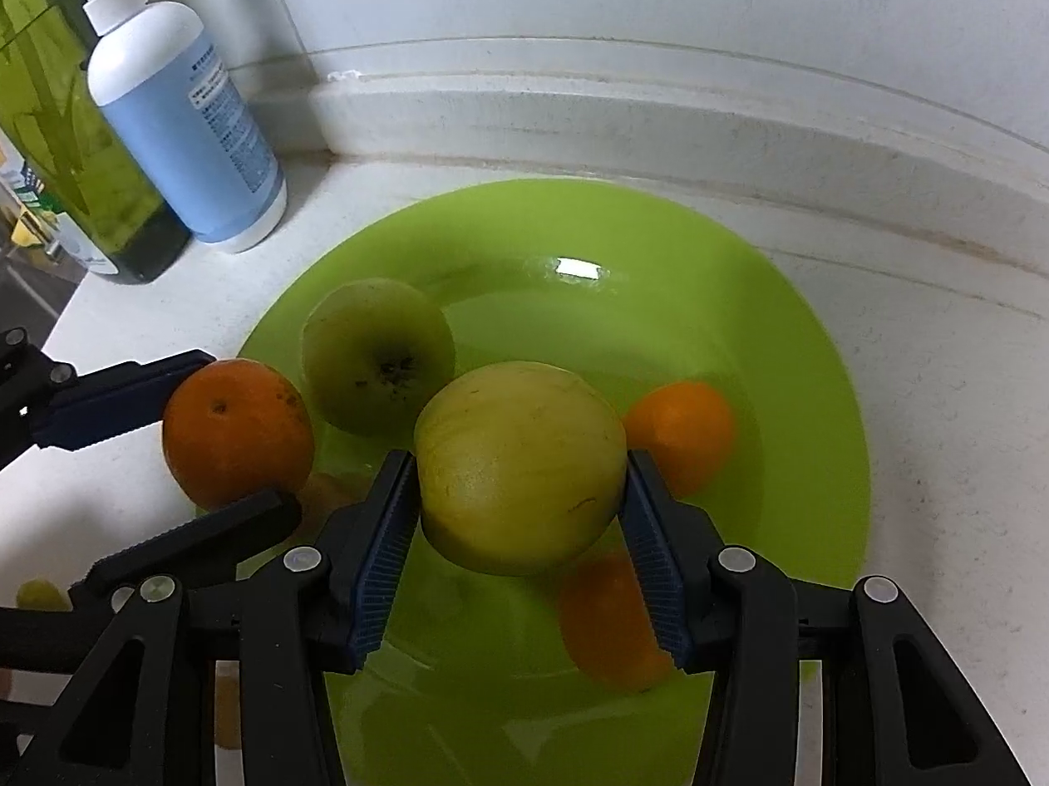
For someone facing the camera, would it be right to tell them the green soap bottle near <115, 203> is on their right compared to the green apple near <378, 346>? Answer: yes
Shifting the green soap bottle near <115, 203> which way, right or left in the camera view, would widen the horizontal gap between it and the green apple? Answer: left
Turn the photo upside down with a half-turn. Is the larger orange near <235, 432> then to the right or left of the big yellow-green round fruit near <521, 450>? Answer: right
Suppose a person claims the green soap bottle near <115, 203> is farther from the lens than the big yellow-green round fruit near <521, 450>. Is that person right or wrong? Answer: right
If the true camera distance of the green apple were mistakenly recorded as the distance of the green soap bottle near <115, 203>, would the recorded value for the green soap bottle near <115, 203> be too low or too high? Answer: too low
